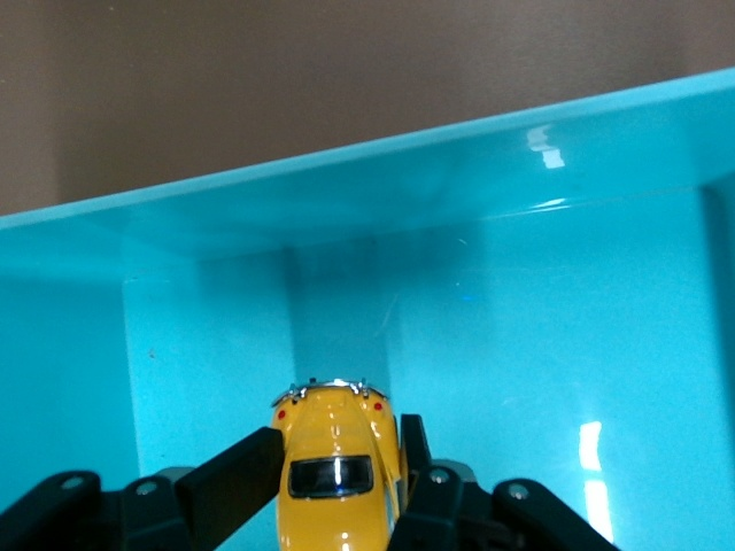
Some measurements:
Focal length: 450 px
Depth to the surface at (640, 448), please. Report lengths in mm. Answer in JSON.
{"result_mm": 192}

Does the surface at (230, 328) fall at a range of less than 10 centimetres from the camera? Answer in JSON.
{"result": false}

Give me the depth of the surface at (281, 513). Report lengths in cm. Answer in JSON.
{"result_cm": 13.5}

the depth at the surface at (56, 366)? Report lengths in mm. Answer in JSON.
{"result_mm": 217}

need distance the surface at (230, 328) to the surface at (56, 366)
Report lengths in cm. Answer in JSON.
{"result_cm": 8.4}

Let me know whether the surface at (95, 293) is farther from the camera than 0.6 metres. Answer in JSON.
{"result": false}

